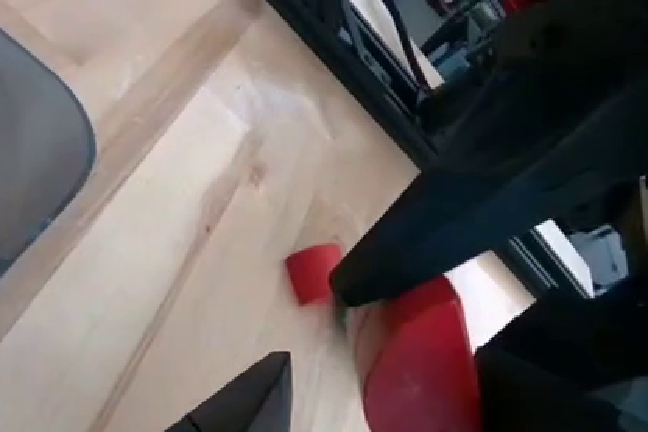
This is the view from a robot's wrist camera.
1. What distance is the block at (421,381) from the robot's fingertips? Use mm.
14mm
